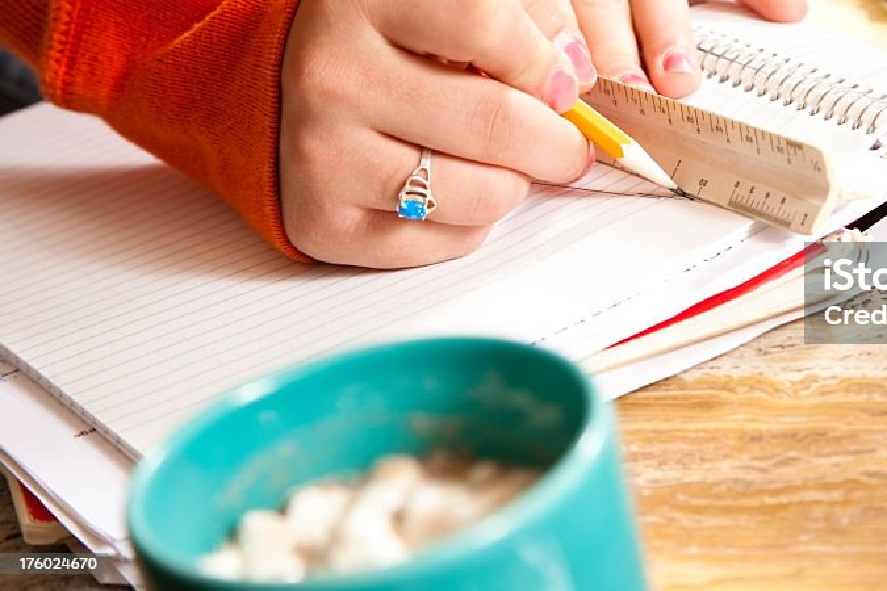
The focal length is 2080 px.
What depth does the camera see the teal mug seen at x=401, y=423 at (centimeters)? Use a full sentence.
The scene depth at the teal mug seen at x=401, y=423 is 38.1 cm.
